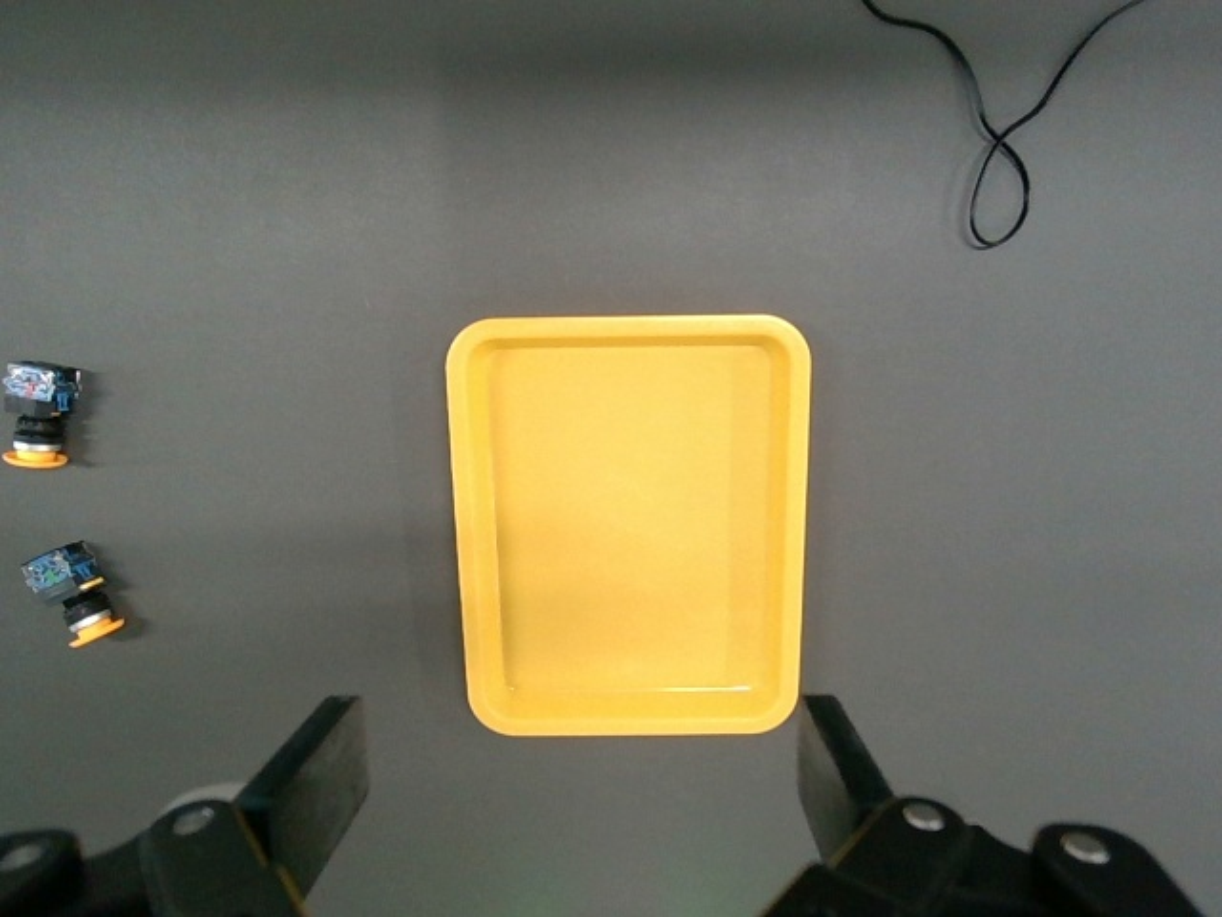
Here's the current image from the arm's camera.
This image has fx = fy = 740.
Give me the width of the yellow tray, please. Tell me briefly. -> 26.3 cm
